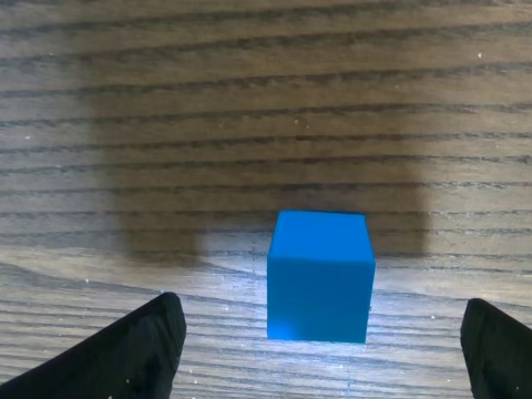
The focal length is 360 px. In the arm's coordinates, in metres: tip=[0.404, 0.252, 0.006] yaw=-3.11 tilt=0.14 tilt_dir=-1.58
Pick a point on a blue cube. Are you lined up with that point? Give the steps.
Blue cube: at (320, 278)
Going straight down, the gripper lands at: (322, 314)
Error right in the image ~ 0.000 m
Error up in the image ~ 0.016 m
Image right, in the arm's axes = (cos(yaw), sin(yaw)) = (cos(-3.11), sin(-3.11)) = (-1.000, -0.032)
Image up, in the arm's axes = (-sin(yaw), cos(yaw)) = (0.032, -1.000)
Move = error right * image right + error up * image up = 0.000 * (-1.000, -0.032) + 0.016 * (0.032, -1.000) = (0.001, -0.016) m
Target = tip + move = (0.404, 0.252) + (0.001, -0.016) = (0.405, 0.236) m
Distance to move = sqrt(0.001**2 + (-0.016)**2) = 0.016 m
Lined up (within 0.02 m)? 0.016 < 0.02, so yes
